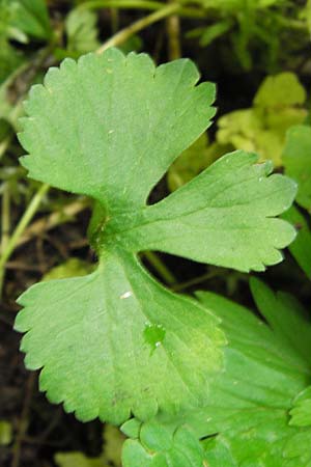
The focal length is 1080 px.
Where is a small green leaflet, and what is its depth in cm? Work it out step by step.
Position in the image: (199, 223)
Endpoints: (124, 419), (143, 55)
Size in the image = sqrt((143 - 124)^2 + (419 - 55)^2) = 364 px
True size ≈ 6.3 cm
Distance = focal length * true size / size in the image = 1080 * 6.3 / 364 = 18.7 cm
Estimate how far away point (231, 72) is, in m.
0.25
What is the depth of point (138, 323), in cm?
18.6
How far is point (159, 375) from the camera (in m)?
0.18
